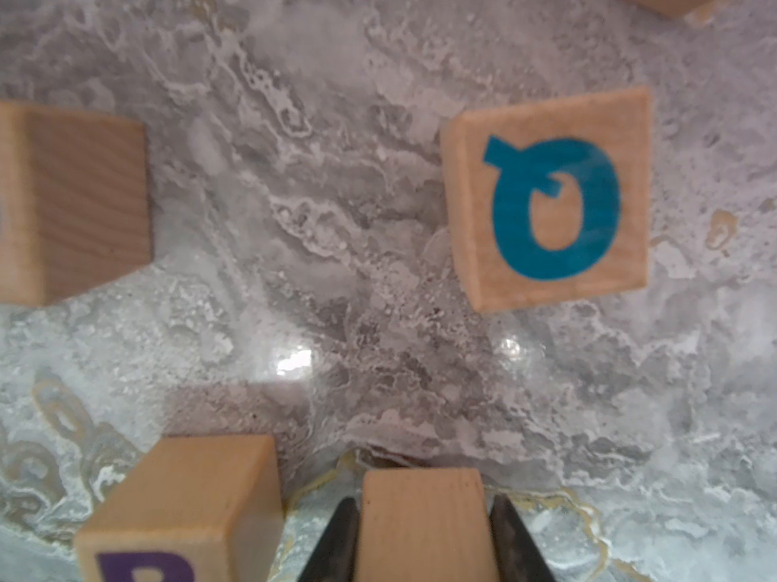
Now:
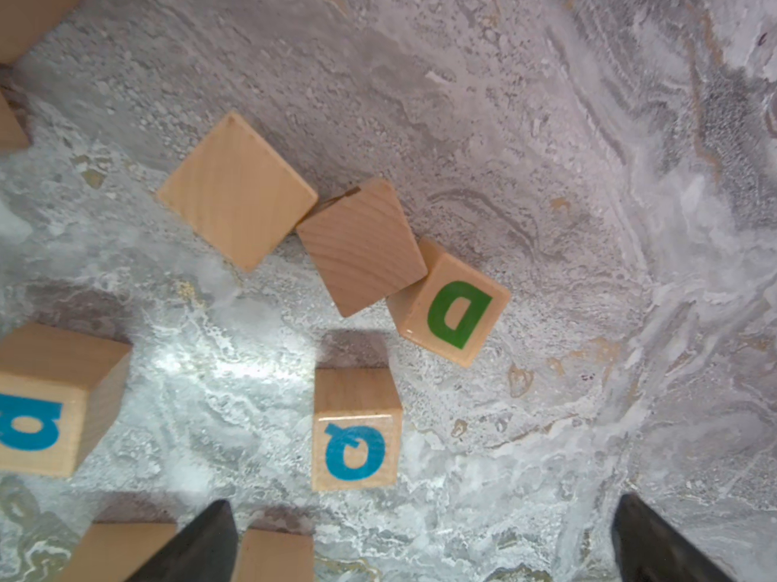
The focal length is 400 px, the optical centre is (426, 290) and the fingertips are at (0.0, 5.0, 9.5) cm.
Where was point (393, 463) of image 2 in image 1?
[636, 240]
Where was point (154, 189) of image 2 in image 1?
out of view
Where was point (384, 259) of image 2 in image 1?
out of view
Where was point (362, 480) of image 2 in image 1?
[576, 278]
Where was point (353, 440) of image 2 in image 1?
[548, 178]
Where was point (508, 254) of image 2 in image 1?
out of view
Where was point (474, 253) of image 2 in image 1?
out of view
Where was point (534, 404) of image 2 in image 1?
out of view
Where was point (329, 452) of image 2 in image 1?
[499, 211]
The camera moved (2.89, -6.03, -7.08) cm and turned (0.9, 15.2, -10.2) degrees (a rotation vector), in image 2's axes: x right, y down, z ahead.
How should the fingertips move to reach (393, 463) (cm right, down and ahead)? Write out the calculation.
Same point in image 1: (636, 240)
Lens distortion: small
Without the rotation = (636, 240) rotated by (-0.9, -15.2, 10.2) degrees = (519, 276)
Parallax in y = 276 - 463 = -187 px
Pixels from centre = 276 - 290 = -14 px
Depth = (focal length × move down - pixels from centre × move ahead) / parallax = (400 × (-6.03) - (-14) × (-7.08)) / (-187) = (-2412 - 99.12) / (-187) = -2511.12 / (-187) = 13.4 cm
Right of the camera ≈ -1.1 cm
Down from the camera ≈ 5.4 cm
From the fingertips = (right, down, depth) - fingertips = (-1.1, 5.4, 13.4) - (0.0, 5.0, 9.5) = (-1.1, 0.4, 3.9) cm
Is that point where the fingertips would close? no
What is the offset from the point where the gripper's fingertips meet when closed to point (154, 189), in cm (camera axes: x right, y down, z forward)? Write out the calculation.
Same point in image 1: out of view, so can't triangulate
Depth by eye ≈ 12.6 cm
Right of the camera ≈ -8.6 cm
Down from the camera ≈ -3.0 cm
From the fingertips = (right, down, depth) - fingertips = (-8.6, -3.0, 12.6) - (0.0, 5.0, 9.5) = (-8.6, -8.0, 3.1) cm
Is that point where the fingertips would close? no
